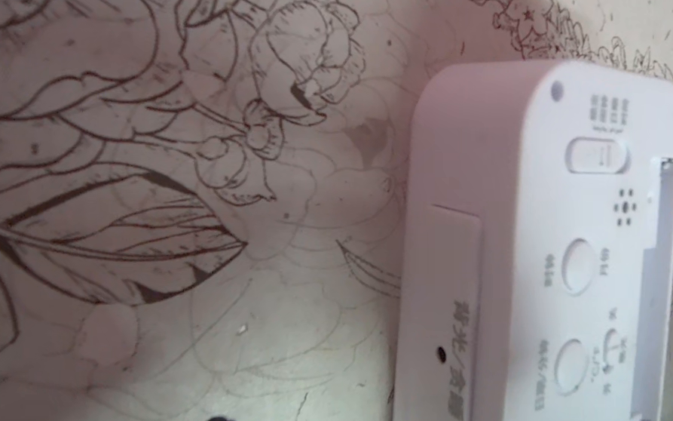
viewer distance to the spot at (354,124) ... 135 millimeters
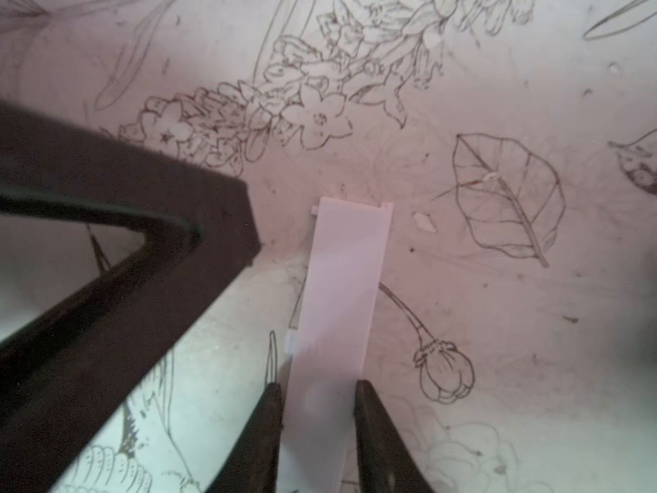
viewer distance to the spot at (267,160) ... 92 millimeters
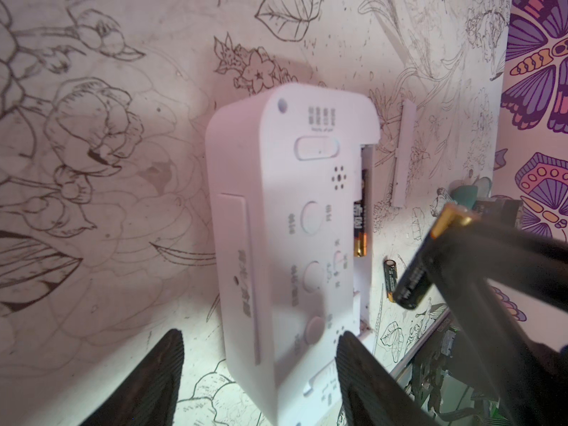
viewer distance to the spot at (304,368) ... 102 millimeters
